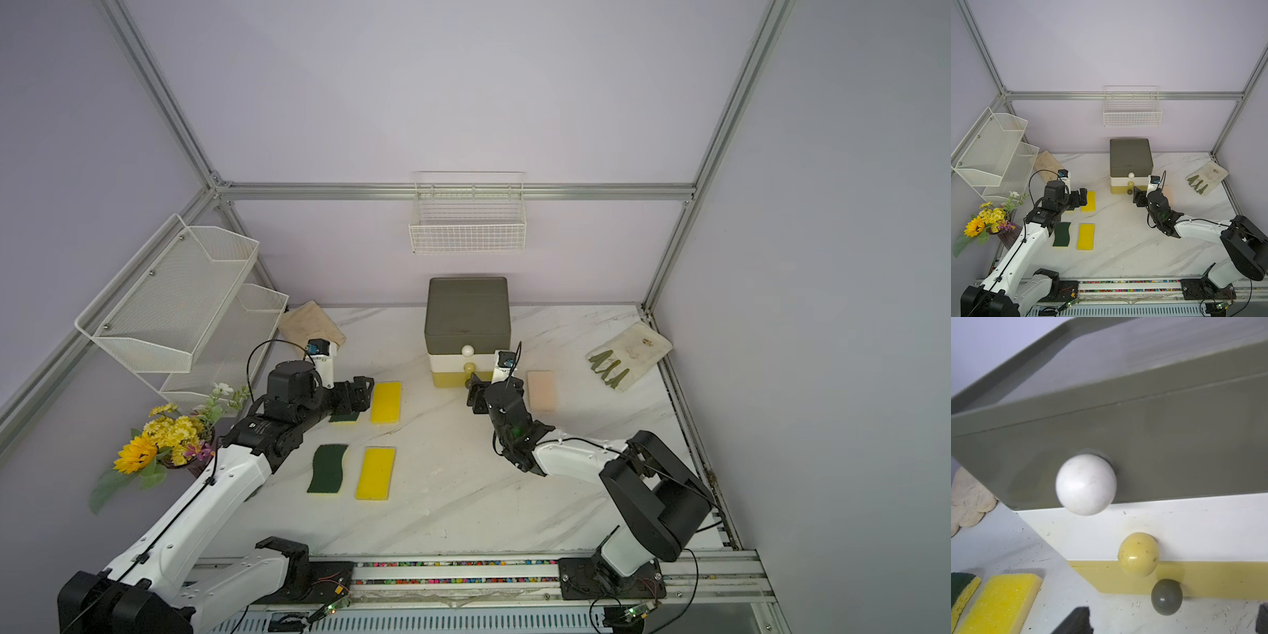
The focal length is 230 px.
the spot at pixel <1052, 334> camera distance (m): 0.263
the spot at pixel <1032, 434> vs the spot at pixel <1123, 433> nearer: spot at pixel <1123, 433>
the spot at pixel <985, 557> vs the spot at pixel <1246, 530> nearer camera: spot at pixel <1246, 530>
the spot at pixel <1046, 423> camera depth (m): 0.126
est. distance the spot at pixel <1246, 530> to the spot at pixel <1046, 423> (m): 0.127
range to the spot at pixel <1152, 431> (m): 0.106
